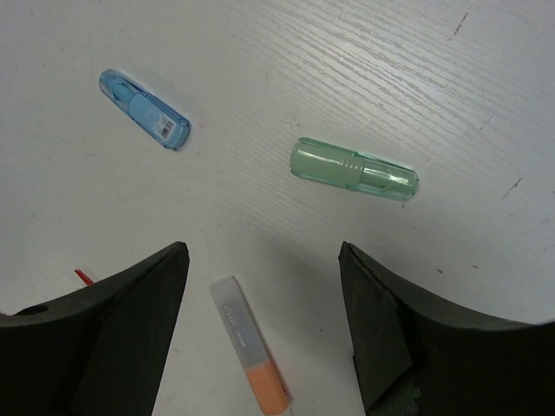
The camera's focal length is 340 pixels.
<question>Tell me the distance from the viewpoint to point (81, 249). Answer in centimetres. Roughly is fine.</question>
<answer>About 32 cm</answer>
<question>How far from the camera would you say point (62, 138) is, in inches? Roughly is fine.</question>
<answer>About 12 in</answer>
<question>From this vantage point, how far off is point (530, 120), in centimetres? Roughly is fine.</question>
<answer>About 20 cm</answer>
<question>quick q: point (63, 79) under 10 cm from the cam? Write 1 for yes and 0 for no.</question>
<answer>0</answer>
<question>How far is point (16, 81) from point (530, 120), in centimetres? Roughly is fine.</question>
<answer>About 40 cm</answer>
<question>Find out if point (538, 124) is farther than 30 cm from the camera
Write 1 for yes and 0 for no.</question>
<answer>0</answer>
